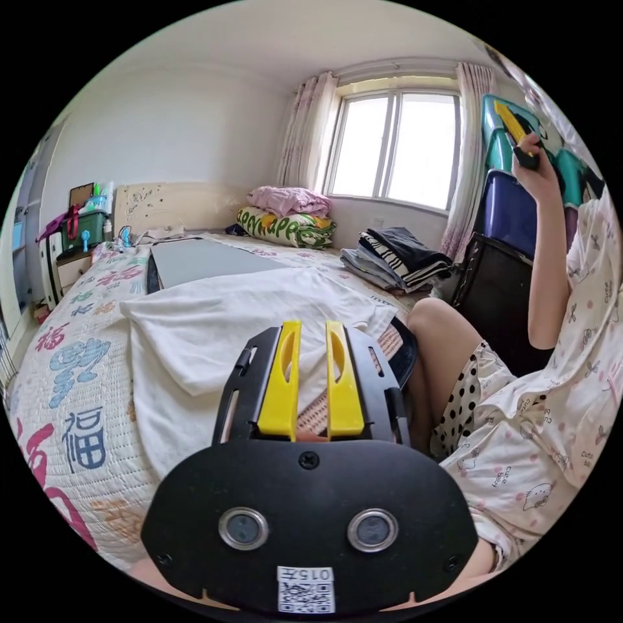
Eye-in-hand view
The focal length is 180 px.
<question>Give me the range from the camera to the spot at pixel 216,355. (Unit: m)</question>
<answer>About 0.3 metres</answer>
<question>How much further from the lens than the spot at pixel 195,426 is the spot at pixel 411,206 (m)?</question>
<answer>About 1.4 metres</answer>
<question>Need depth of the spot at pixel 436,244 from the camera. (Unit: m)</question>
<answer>About 1.5 metres</answer>
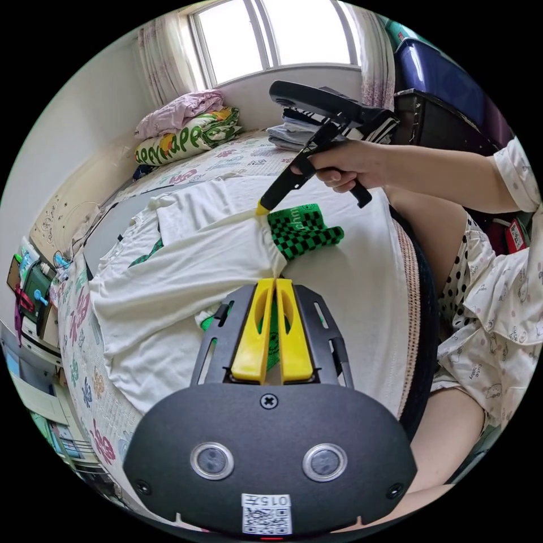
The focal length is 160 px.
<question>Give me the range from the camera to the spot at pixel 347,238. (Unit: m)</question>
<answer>About 0.3 metres</answer>
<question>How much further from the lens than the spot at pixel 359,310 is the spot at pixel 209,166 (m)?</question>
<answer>About 0.6 metres</answer>
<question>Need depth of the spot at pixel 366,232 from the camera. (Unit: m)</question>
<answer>About 0.3 metres</answer>
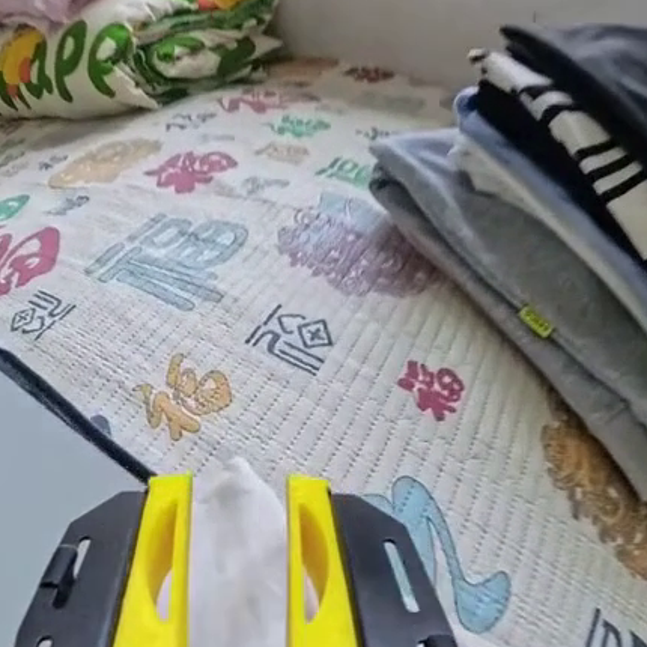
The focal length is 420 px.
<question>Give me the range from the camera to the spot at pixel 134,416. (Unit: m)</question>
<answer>About 0.4 metres</answer>
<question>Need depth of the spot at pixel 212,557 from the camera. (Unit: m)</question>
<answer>About 0.3 metres</answer>
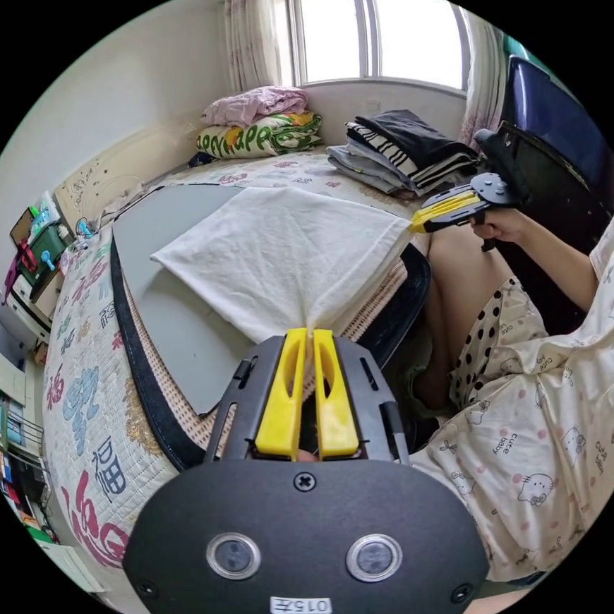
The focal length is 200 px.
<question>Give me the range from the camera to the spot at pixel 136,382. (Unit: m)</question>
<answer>About 0.3 metres</answer>
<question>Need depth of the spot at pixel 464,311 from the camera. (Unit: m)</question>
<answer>About 0.4 metres</answer>
